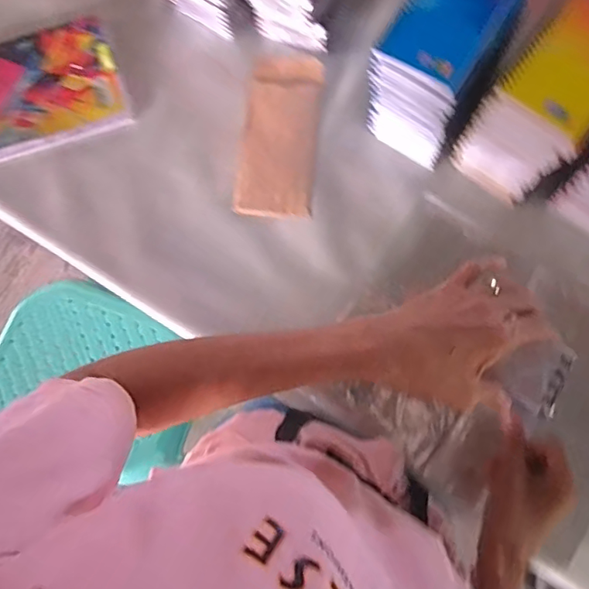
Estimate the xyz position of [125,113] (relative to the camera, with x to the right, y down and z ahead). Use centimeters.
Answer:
(-19.7, -21.6, 59.4)

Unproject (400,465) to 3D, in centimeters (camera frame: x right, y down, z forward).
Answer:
(10.0, 15.5, 46.4)

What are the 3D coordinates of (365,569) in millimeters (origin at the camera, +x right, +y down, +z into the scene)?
(42, 154, 294)

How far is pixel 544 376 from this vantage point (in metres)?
0.380

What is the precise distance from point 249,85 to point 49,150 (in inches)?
9.54

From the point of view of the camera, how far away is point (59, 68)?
1.984ft

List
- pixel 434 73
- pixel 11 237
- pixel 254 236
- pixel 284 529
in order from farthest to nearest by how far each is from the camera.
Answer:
pixel 11 237 → pixel 254 236 → pixel 434 73 → pixel 284 529

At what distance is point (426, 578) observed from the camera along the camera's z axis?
1.050 feet

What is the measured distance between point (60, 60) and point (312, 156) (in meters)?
0.323

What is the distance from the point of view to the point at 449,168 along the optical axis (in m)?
0.566

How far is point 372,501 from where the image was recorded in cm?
38.0

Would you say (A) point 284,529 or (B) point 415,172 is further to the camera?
(B) point 415,172

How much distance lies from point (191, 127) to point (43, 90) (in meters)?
0.184

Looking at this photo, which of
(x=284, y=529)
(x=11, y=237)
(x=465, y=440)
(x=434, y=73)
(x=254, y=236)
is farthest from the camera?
(x=11, y=237)

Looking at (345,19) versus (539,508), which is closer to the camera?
(539,508)

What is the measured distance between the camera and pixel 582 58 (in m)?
0.413

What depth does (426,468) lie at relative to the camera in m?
0.515

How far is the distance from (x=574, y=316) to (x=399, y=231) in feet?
0.714

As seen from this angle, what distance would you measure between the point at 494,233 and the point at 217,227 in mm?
321

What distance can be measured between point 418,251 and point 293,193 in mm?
157

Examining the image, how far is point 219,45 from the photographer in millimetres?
592

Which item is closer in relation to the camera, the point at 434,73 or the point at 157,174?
the point at 434,73

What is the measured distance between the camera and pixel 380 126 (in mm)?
567
